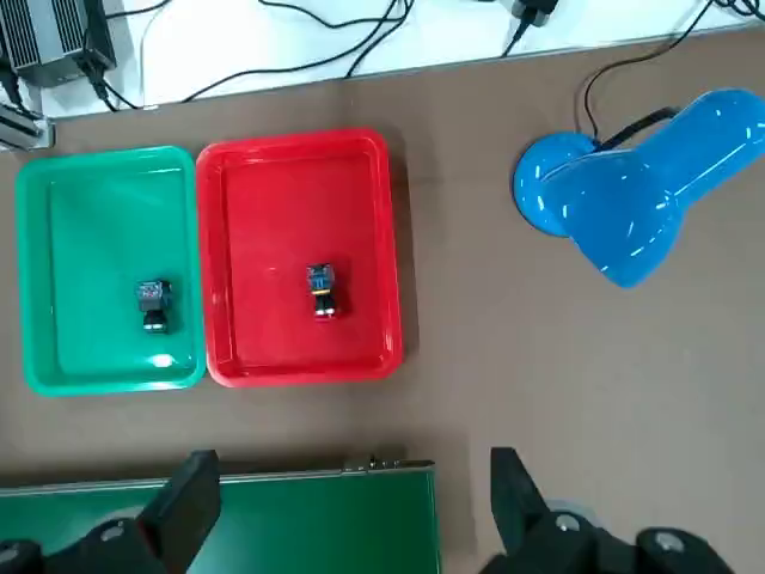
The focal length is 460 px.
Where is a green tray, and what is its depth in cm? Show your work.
Position in the image: (104, 220)
Edges: (102, 153), (115, 392)
Size in pixels = sqrt((115 - 102)^2 + (392 - 153)^2) = 239 px
Physical size ≈ 33.0 cm
Distance from the camera = focal length * physical size / size in pixels = 460 * 33.0 / 239 = 63.5 cm
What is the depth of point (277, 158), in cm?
64.2
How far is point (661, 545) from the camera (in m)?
0.088
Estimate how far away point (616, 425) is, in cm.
60.8
